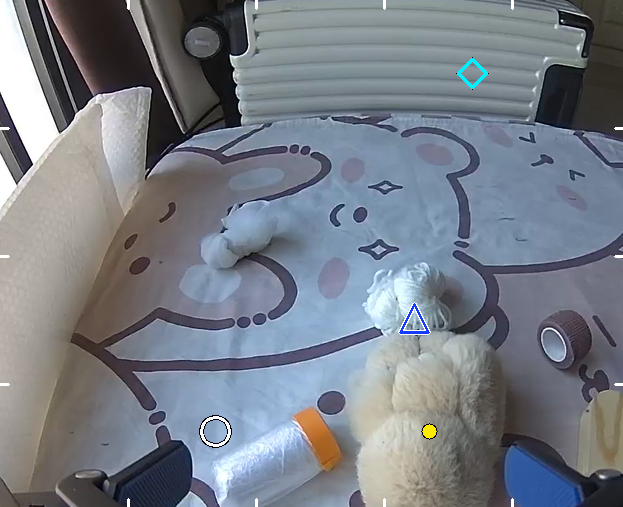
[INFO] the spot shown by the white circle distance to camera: 34.3 cm
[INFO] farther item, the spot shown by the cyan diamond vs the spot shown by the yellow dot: The spot shown by the cyan diamond
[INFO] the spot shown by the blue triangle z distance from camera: 36.1 cm
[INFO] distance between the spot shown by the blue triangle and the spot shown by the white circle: 17.8 cm
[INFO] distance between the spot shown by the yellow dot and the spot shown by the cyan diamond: 50.4 cm
